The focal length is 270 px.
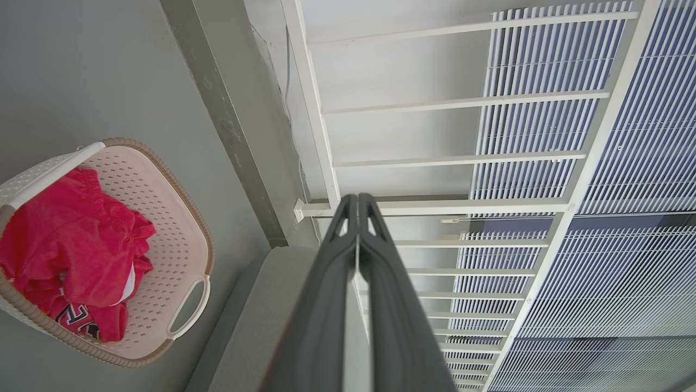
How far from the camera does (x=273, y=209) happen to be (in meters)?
0.863

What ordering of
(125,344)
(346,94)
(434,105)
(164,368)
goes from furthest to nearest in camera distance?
(346,94) → (434,105) → (164,368) → (125,344)

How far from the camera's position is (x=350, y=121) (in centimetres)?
104.6

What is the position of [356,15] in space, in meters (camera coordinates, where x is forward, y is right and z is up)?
(0.812, 0.033, 0.531)

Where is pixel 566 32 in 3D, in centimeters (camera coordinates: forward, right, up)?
(65.6, 56.9, 40.1)

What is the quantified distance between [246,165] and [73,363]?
1.745 feet

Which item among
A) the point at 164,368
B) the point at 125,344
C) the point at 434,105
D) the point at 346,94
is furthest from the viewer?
the point at 346,94

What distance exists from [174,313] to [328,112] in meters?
0.610

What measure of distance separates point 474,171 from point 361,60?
0.549 metres

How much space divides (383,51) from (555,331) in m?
1.699

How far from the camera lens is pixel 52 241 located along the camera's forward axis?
28.0 cm

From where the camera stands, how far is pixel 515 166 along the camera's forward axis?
88.1 cm

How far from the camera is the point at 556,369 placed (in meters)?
1.625

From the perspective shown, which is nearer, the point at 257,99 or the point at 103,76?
the point at 103,76

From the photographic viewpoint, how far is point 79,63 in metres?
0.389

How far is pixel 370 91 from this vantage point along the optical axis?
38.41 inches

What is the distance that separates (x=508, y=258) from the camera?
112.8cm

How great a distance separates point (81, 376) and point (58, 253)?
9.25 inches

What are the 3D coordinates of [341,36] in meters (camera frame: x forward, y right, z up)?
(0.857, -0.015, 0.491)

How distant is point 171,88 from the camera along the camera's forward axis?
1.856ft

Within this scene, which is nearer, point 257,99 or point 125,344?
point 125,344

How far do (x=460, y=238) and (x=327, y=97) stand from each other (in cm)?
80.6

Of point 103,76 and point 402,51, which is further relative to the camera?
point 402,51
